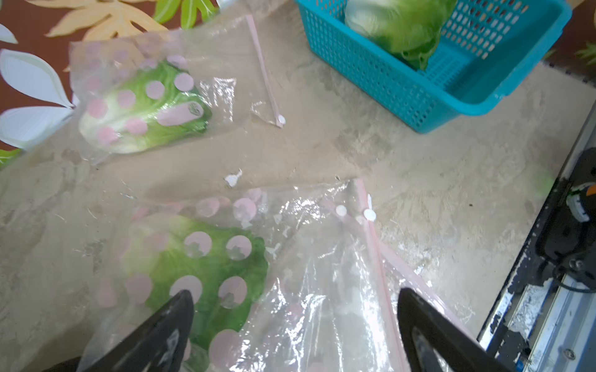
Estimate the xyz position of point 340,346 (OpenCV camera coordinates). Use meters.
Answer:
(0.054, 0.189, 0.258)

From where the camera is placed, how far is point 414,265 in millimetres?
286

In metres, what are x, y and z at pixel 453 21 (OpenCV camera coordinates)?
(0.292, -0.284, 0.389)

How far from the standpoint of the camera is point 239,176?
0.34 m

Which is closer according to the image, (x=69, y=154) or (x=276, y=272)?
(x=276, y=272)

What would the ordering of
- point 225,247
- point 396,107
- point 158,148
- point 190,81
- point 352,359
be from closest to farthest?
1. point 225,247
2. point 352,359
3. point 190,81
4. point 396,107
5. point 158,148

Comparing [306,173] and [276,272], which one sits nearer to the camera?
[276,272]

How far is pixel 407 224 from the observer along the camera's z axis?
11.99 inches

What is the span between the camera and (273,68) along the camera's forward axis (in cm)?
42.0

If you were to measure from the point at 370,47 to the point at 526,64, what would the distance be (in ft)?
0.64

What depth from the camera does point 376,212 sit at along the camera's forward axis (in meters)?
0.31

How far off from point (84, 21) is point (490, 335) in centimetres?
76.6

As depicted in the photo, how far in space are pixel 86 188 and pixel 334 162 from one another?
41.5cm

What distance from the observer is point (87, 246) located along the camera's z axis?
31.4cm

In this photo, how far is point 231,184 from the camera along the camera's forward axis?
0.34 meters

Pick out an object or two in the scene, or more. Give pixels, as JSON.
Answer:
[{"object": "glossy clear zip-top bag", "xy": [225, 206]}]

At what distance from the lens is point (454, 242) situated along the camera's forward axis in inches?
11.56

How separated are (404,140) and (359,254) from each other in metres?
0.20
